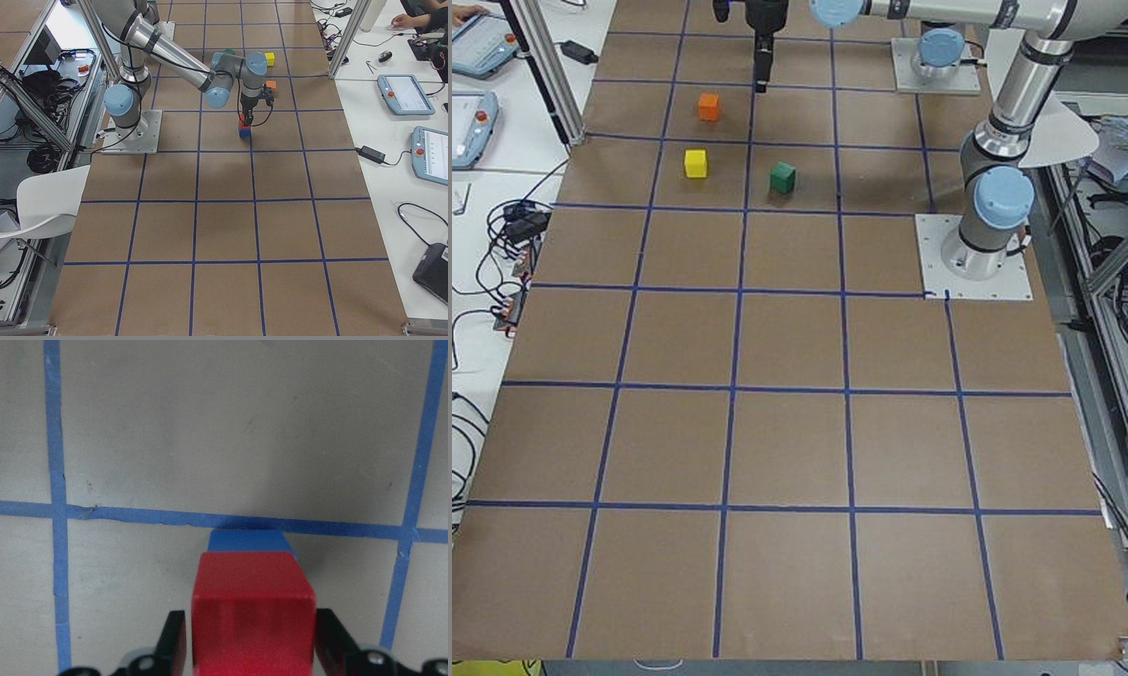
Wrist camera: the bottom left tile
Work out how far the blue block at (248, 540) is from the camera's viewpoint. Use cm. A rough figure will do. Roughly 20cm
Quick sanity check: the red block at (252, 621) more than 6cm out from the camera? Yes
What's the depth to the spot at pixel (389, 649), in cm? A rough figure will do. Roughly 24cm
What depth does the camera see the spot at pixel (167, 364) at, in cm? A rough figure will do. Roughly 20cm
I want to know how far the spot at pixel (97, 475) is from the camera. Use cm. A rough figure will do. Roughly 21cm
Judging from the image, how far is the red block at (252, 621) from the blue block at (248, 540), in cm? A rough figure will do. Roughly 7cm
